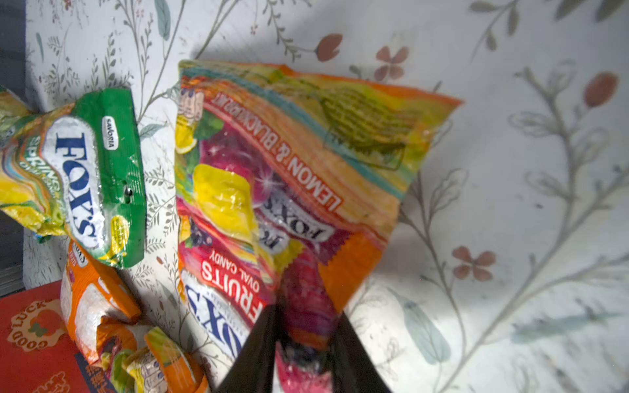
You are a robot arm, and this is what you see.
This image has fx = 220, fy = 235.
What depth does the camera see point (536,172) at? 6.8cm
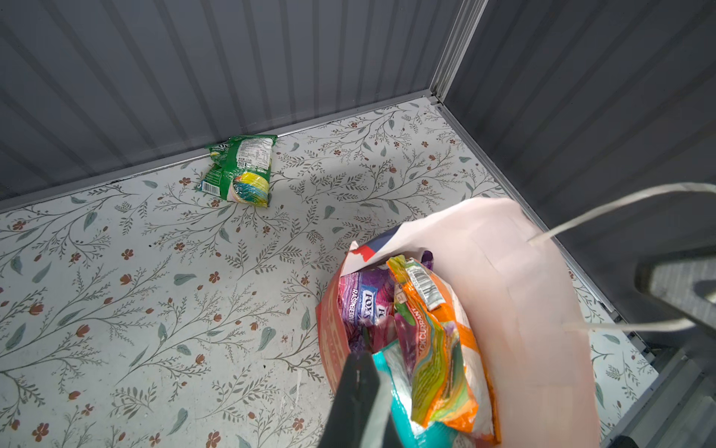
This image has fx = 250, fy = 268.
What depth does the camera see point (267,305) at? 39.2cm
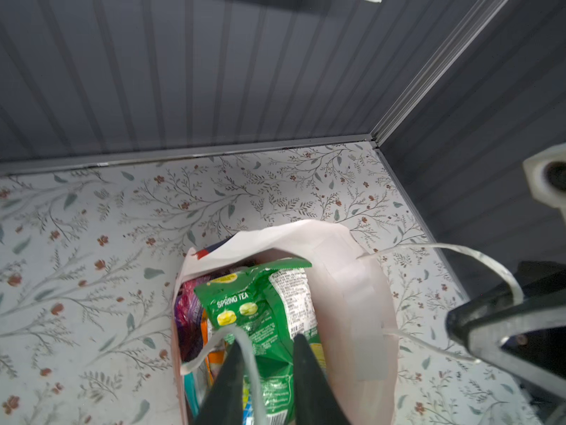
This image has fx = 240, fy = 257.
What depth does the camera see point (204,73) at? 41.5cm
